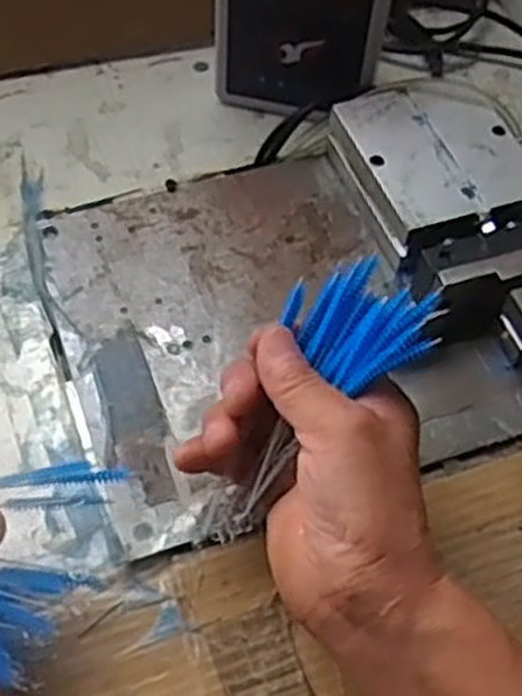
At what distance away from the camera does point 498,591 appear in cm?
42.9

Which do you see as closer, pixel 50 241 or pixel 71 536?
pixel 71 536

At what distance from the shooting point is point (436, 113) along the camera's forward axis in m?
0.55

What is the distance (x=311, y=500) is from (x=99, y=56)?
0.41m

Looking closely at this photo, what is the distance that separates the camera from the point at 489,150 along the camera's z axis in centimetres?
52.9

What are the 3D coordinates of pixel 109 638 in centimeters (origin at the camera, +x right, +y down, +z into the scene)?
(-7.0, 13.4, 40.1)

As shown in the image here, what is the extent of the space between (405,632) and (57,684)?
161 mm

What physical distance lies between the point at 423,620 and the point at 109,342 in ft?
0.77

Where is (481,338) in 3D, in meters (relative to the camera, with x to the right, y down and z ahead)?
(0.124, -0.006, 0.494)

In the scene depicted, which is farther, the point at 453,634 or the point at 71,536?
the point at 71,536

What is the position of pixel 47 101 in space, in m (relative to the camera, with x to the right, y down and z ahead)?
(-0.154, -0.178, 0.610)

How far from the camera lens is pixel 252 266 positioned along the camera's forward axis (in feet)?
1.71

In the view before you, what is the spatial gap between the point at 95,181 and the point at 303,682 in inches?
13.30

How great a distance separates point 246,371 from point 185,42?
34.2 centimetres

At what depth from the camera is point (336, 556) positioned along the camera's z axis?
0.34 m

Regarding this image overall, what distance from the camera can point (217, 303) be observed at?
0.50 m

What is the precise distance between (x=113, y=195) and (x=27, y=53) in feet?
0.47

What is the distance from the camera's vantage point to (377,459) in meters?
0.35

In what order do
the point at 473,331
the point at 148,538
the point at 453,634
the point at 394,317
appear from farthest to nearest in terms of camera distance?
1. the point at 473,331
2. the point at 148,538
3. the point at 394,317
4. the point at 453,634

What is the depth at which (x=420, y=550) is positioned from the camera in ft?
1.12

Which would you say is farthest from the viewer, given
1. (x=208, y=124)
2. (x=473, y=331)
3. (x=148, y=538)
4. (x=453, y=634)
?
(x=208, y=124)

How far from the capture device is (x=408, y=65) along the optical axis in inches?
25.63
